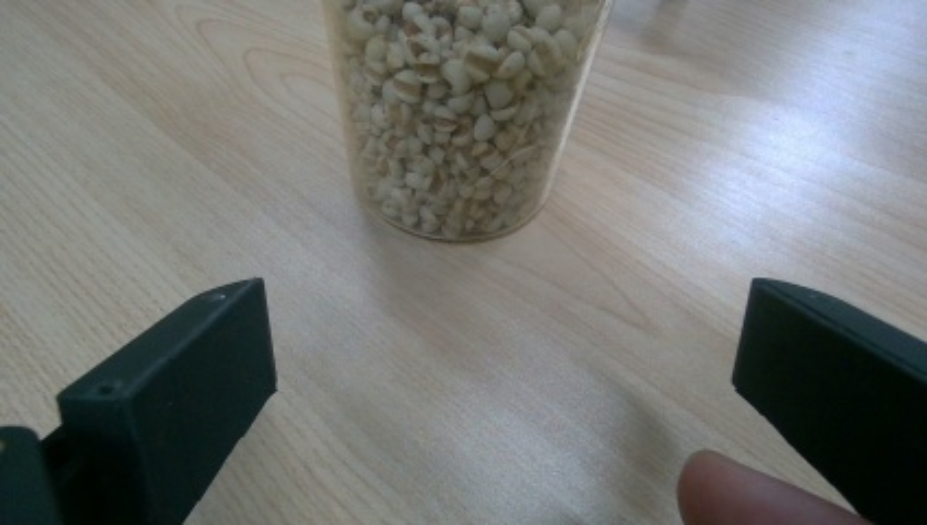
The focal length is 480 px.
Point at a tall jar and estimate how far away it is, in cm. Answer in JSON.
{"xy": [462, 71], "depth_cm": 10.3}
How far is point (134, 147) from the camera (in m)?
0.164
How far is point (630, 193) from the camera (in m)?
0.167
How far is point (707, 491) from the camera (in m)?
0.078
